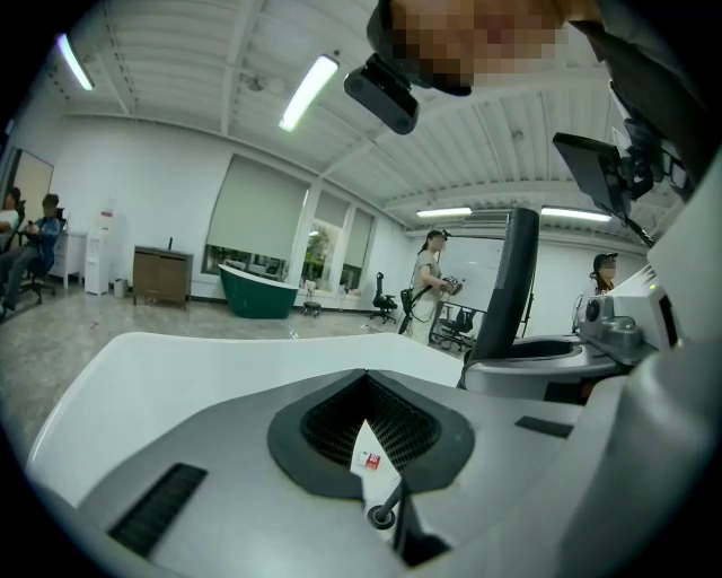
I want to know how far the point at 375,193 is from the point at 308,156. Answer in centimetres. Number only.
165
Distance from camera to the point at 406,142: does it exceed 100 centimeters?
Yes
Find the distance between the point at 394,208 and the point at 279,378. Answer in centimetres. Number only.
390
Say whether the point at 394,208 is located less than 730 centimeters from the camera that shot this.
Yes
The point at 247,315 and the point at 375,193: which is further from the camera?
point at 375,193
What is the true 3D distance from the point at 247,315 to the point at 300,327 (centimetres)? Number only.
78
The point at 308,156 — depth (centimetres)? Number only.
254
